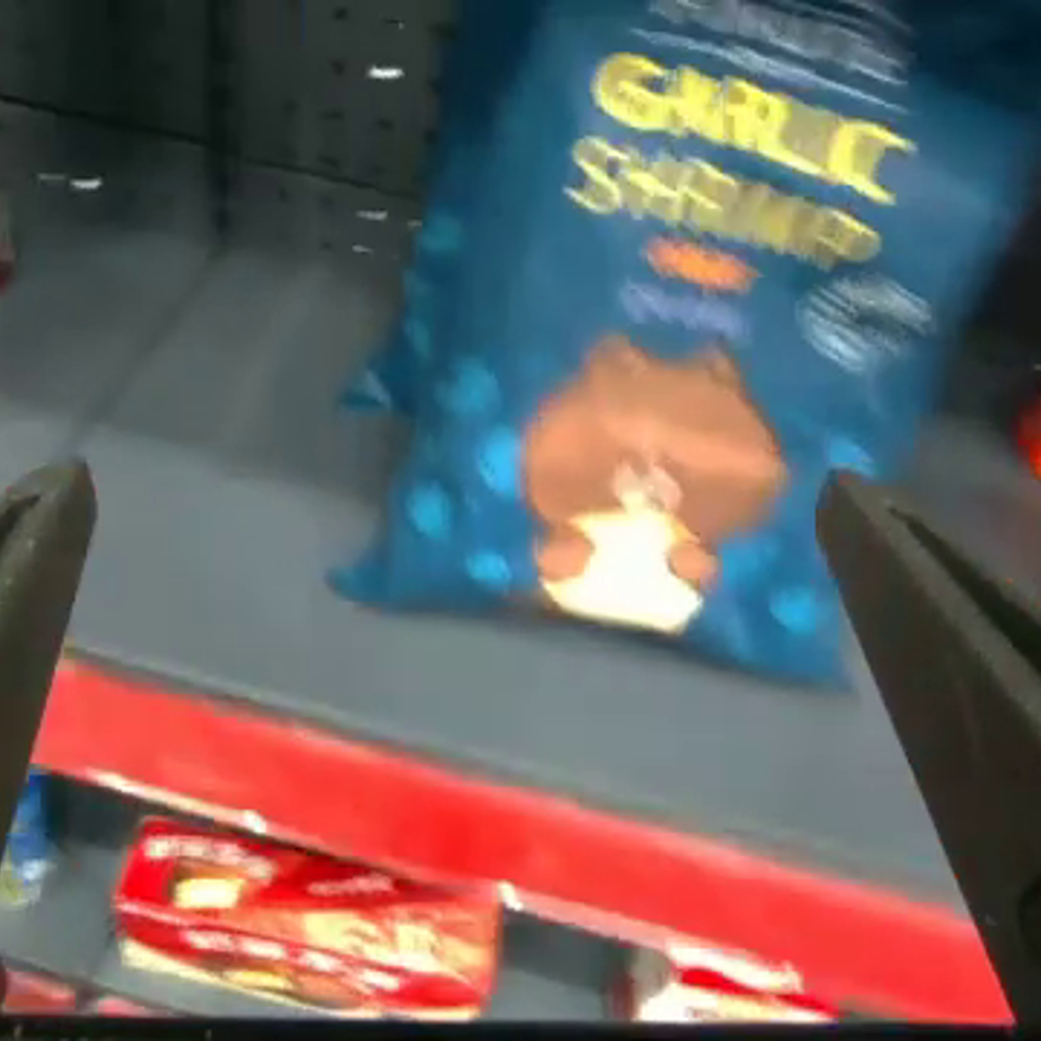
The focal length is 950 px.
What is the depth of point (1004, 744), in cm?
8.6
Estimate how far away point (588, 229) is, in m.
0.326
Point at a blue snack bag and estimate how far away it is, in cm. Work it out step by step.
Position in the image: (689, 319)
Edge pixels: (469, 207), (937, 367)
Size in the image = sqrt((937 - 469)^2 + (367 - 207)^2) = 495 px
Physical size ≈ 16.7 cm
Distance from the camera = focal length * physical size / size in the image = 950 * 16.7 / 495 = 32.1 cm
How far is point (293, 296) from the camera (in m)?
0.518
